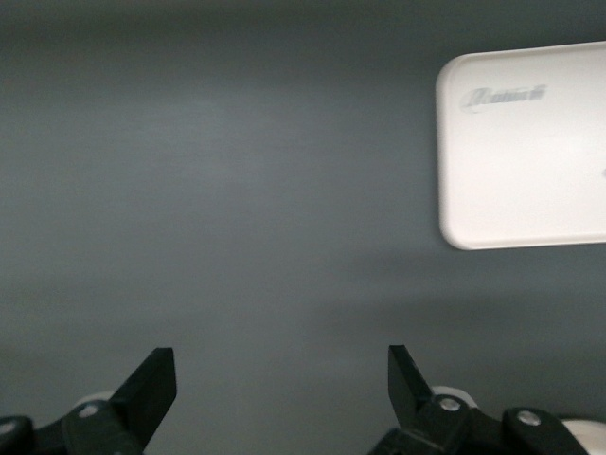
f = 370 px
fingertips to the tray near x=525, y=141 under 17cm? no
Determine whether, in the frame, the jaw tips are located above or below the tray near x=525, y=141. below
